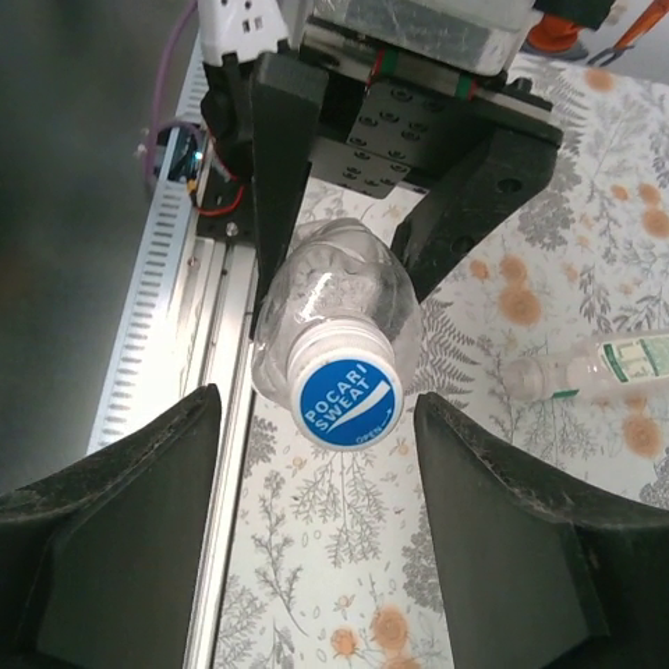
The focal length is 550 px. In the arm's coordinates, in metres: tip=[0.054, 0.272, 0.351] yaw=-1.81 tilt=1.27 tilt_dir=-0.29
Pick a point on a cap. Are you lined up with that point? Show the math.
Cap: pixel (346, 393)
Going straight down, the gripper lands at: (316, 402)
Gap right in the picture ≈ 0.006 m
Gap up in the picture ≈ -0.002 m
Picture right, in the arm's axes = (cos(yaw), sin(yaw)) = (cos(-1.81), sin(-1.81)) = (-0.237, -0.972)
Picture up, in the arm's axes = (-sin(yaw), cos(yaw)) = (0.972, -0.237)
Move = gap right × picture right + gap up × picture up = 0.006 × (-0.237, -0.972) + (-0.002) × (0.972, -0.237) = (-0.003, -0.005) m
Target = tip + move = (0.054, 0.272) + (-0.003, -0.005) = (0.051, 0.267) m
Distance to move = √((-0.003)² + (-0.005)²) = 0.006 m
Lined up (within 0.02 m)? 0.006 < 0.02, so yes
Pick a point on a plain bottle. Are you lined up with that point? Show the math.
Plain bottle: pixel (340, 326)
Going straight down, the gripper lands at: (316, 402)
Gap right in the picture ≈ 0.006 m
Gap up in the picture ≈ 0.021 m
Picture right, in the arm's axes = (cos(yaw), sin(yaw)) = (cos(-1.81), sin(-1.81)) = (-0.237, -0.972)
Picture up, in the arm's axes = (-sin(yaw), cos(yaw)) = (0.972, -0.237)
Move = gap right × picture right + gap up × picture up = 0.006 × (-0.237, -0.972) + 0.021 × (0.972, -0.237) = (0.019, -0.011) m
Target = tip + move = (0.054, 0.272) + (0.019, -0.011) = (0.073, 0.261) m
Distance to move = √(0.019² + (-0.011)²) = 0.022 m
Lined up (within 0.02 m)? 0.022 ≥ 0.02, so no
